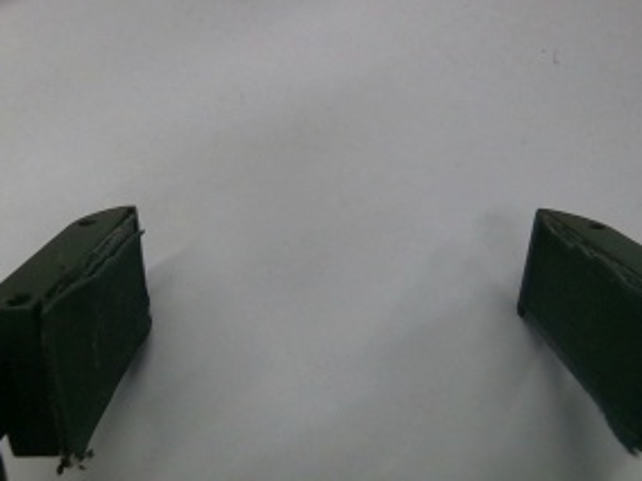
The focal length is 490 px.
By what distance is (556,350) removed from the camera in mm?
87

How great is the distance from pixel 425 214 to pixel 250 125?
50mm

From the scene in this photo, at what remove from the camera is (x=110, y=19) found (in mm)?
145

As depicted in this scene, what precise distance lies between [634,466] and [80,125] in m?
0.145

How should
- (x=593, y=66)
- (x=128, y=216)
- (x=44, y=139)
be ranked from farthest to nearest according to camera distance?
(x=593, y=66) > (x=44, y=139) > (x=128, y=216)

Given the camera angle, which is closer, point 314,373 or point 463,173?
point 314,373

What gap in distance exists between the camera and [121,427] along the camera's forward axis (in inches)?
3.63

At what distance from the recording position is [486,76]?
142mm

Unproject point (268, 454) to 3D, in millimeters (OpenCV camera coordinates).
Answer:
(-10, 40, 92)

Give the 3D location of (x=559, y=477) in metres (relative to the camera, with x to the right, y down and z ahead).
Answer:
(0.045, 0.045, 0.093)

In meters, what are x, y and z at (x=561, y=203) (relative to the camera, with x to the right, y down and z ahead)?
(0.059, -0.009, 0.123)

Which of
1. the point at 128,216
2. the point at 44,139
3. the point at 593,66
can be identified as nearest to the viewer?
the point at 128,216

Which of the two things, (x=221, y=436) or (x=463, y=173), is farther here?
(x=463, y=173)

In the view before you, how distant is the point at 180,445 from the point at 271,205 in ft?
0.183

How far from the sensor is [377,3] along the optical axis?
154mm

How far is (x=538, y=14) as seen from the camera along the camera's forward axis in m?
0.156

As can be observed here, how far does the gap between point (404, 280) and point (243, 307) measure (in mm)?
36

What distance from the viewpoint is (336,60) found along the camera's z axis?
0.142 metres

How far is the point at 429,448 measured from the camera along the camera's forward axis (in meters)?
0.094

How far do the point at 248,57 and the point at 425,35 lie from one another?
53 mm

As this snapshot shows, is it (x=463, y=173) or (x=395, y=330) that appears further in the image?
(x=463, y=173)

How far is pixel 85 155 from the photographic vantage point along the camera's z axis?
12.1cm
